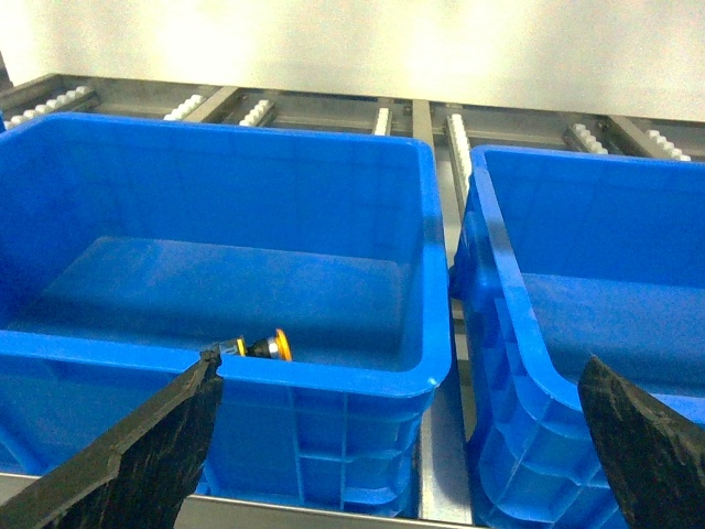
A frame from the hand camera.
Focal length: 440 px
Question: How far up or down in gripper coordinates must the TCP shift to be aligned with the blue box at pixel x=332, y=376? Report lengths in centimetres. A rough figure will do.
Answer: down by 8cm

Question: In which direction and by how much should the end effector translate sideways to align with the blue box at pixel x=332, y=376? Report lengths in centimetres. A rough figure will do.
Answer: left by 2cm

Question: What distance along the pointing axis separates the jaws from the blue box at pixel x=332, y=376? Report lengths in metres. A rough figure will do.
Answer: 0.09m

